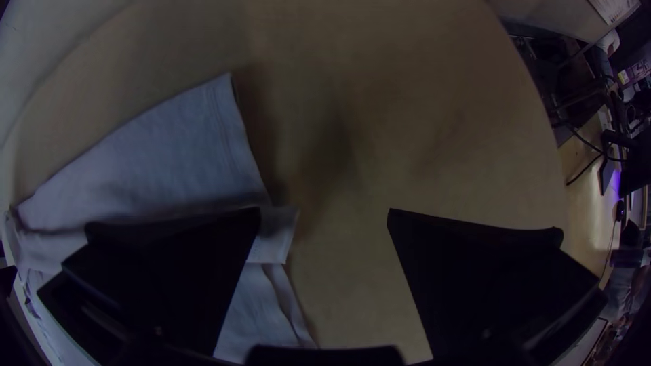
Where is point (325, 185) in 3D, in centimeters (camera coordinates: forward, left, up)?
(13.7, 0.0, -1.8)

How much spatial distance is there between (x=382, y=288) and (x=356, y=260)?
0.03 m

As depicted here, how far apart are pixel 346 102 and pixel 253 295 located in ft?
0.45

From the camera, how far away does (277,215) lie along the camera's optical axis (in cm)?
12.4

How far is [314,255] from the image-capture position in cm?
12.9

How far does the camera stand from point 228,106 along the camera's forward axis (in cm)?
13.0

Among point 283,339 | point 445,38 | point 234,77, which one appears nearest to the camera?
point 283,339

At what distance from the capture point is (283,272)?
0.12m

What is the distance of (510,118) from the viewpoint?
0.517 feet

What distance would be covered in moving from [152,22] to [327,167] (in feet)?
0.72

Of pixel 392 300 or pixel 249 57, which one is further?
pixel 249 57

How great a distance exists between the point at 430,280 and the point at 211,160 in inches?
5.05

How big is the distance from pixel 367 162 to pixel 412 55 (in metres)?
0.09

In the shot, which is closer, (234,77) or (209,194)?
(209,194)

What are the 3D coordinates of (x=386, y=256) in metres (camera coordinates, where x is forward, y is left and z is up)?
(0.132, -0.038, -0.063)

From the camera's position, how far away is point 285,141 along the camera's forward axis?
141 millimetres

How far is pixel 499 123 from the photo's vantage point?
15.6 centimetres

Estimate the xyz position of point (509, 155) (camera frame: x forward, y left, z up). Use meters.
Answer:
(0.151, -0.156, -0.001)

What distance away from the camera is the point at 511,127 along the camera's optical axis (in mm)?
156

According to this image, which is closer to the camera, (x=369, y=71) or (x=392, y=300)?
(x=392, y=300)

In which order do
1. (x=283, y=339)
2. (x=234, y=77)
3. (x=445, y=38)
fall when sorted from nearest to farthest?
(x=283, y=339) < (x=234, y=77) < (x=445, y=38)

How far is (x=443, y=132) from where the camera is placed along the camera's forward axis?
15.0cm

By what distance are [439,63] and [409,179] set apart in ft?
0.33
